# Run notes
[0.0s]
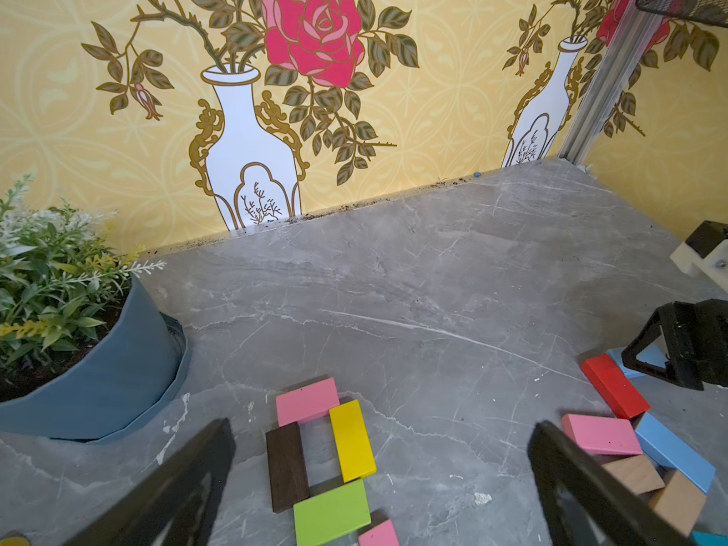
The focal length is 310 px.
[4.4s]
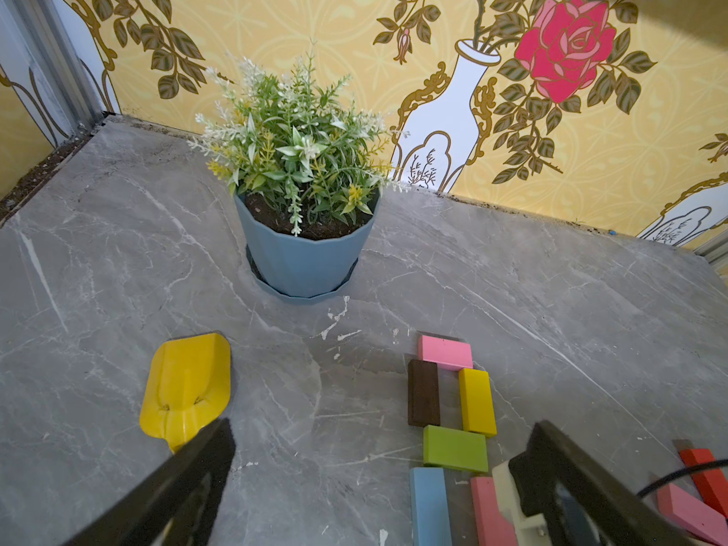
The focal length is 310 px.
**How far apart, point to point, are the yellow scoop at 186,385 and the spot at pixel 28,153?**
39.9 cm

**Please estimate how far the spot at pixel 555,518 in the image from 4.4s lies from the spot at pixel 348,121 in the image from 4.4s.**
24.7 cm

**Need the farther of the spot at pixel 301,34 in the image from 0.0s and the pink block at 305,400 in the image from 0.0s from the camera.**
the spot at pixel 301,34 in the image from 0.0s

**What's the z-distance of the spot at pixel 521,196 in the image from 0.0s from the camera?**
54.7 cm

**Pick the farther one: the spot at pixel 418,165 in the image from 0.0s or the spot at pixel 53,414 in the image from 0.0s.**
the spot at pixel 418,165 in the image from 0.0s

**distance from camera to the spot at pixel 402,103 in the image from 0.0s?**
47.0 cm

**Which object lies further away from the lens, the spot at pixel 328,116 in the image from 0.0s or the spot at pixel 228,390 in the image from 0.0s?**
the spot at pixel 328,116 in the image from 0.0s

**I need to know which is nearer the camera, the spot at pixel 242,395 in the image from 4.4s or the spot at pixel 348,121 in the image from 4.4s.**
the spot at pixel 348,121 in the image from 4.4s

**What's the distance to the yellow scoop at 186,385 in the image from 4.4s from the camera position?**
26.5 cm

